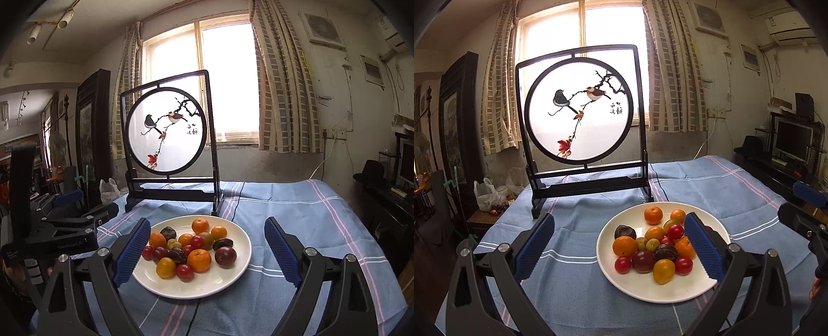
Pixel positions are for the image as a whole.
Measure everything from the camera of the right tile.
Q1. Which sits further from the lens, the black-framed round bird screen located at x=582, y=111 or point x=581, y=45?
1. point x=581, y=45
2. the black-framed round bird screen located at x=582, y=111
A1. 1

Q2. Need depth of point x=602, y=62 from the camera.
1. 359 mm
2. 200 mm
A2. 1

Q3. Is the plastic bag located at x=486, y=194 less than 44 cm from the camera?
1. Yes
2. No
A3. 2

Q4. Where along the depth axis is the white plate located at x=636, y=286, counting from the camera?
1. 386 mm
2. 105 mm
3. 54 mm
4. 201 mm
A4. 4

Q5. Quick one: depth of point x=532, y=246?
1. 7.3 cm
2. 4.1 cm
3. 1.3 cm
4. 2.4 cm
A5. 1

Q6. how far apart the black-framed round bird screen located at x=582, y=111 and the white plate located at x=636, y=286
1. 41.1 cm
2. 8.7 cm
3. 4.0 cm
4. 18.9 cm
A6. 1

